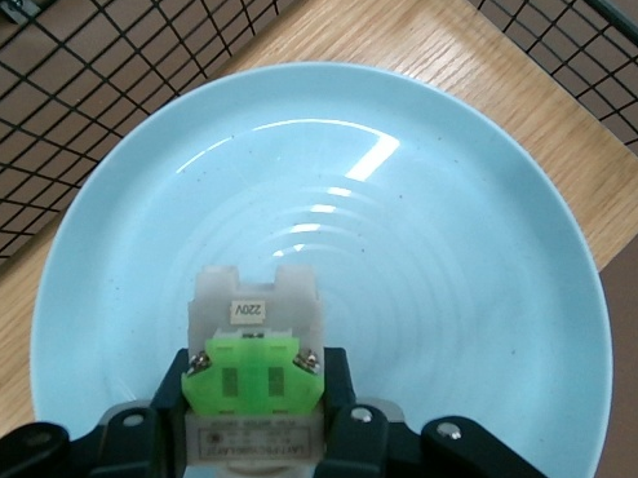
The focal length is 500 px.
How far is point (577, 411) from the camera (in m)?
0.159
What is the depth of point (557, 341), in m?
0.169
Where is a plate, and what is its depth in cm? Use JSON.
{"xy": [357, 172], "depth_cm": 18.6}
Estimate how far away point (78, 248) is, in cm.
17.2
